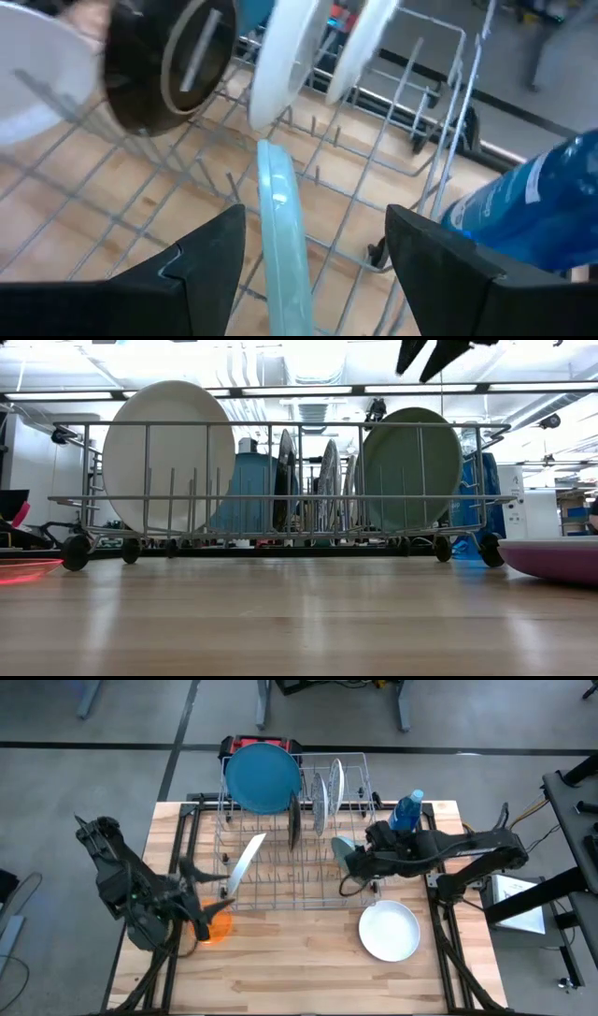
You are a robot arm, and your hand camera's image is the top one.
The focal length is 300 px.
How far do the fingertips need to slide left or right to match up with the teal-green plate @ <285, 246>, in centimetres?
Left by 1.7 cm
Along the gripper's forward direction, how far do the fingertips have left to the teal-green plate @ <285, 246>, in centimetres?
Approx. 3.1 cm
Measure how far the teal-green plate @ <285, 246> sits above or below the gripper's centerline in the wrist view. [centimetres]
Down by 3.5 cm
